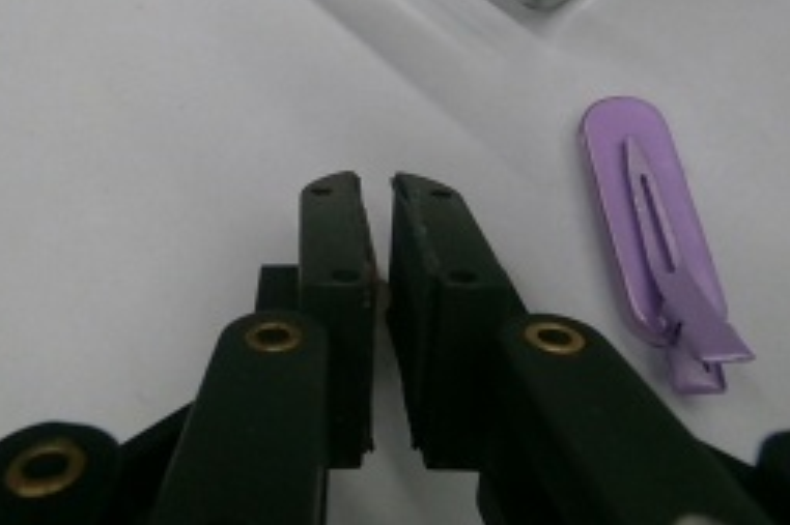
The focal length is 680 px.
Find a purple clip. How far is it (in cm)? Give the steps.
Location: (660, 250)
Edge pixels: (604, 101), (711, 389)
Span in pixels = √((711 - 604)² + (389 - 101)²) = 307 px
Physical span ≈ 5.1 cm
Distance = focal length · physical span / span in pixels = 680 · 5.1 / 307 = 11.3 cm
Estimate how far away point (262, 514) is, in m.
0.048
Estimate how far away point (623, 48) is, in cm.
13.2
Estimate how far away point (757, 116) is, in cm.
12.3
